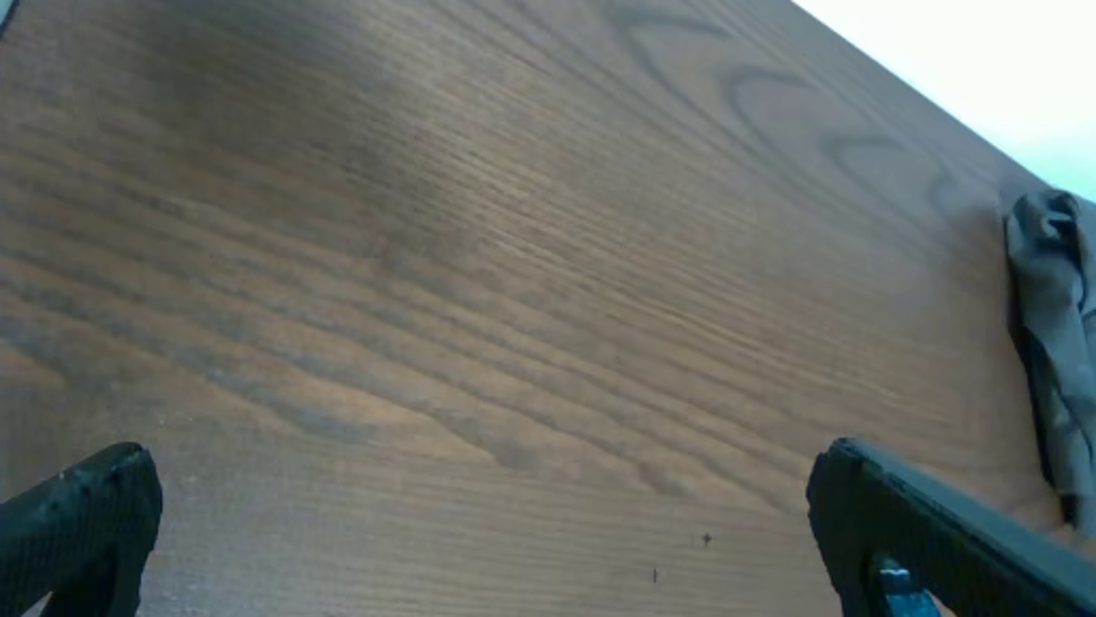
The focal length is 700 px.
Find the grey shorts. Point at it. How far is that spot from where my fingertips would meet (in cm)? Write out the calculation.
Where the fingertips would meet: at (482, 478), depth: about 9.5 cm
Grey shorts: at (1092, 361), depth: about 54.5 cm
Ahead = object depth - fingertip depth = 54.5 - 9.5 = 45.0 cm
Right of the fingertips: about 48.0 cm
Down from the fingertips: about 6.9 cm
Distance = sqrt(ahead^2 + right^2 + down^2) = sqrt(45.0^2 + 48.0^2 + 6.9^2) = 66.2 cm
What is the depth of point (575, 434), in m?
0.318
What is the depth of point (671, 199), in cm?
39.0
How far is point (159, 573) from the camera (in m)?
0.219
